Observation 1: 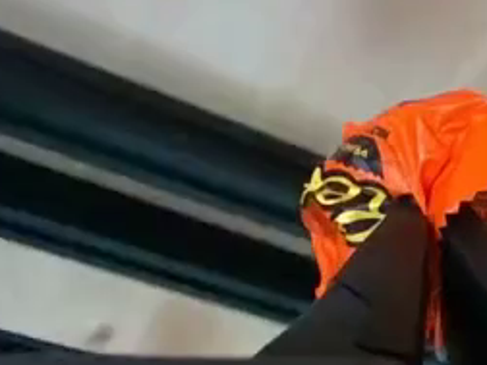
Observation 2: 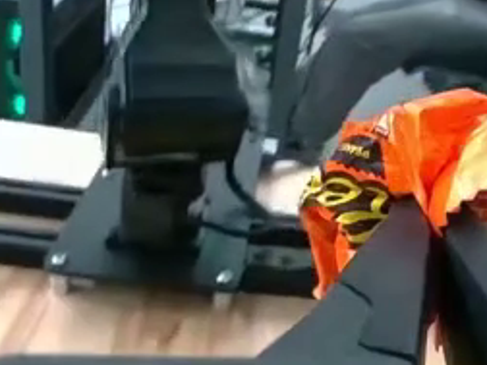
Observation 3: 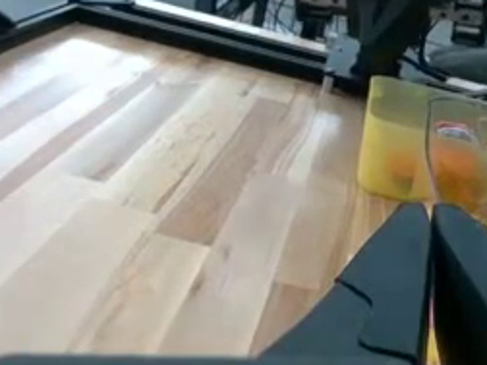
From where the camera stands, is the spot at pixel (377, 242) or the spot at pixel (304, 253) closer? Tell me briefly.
the spot at pixel (377, 242)
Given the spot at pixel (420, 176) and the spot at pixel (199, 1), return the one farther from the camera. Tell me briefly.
The spot at pixel (199, 1), I'd say.
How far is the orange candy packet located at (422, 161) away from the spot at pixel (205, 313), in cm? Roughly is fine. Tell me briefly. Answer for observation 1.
19 cm or so.
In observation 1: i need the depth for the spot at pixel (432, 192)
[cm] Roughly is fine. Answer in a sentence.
It's 10 cm away.
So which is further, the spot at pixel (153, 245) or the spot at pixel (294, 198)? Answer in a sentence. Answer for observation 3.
The spot at pixel (294, 198) is more distant.
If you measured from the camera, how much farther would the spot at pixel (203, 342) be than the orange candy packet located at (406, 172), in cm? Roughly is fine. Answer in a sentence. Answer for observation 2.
The gap is 32 cm.
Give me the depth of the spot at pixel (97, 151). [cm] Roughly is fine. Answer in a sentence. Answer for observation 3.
I'd say 52 cm.
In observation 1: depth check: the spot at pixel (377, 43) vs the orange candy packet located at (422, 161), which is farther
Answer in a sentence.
I'd go with the spot at pixel (377, 43).
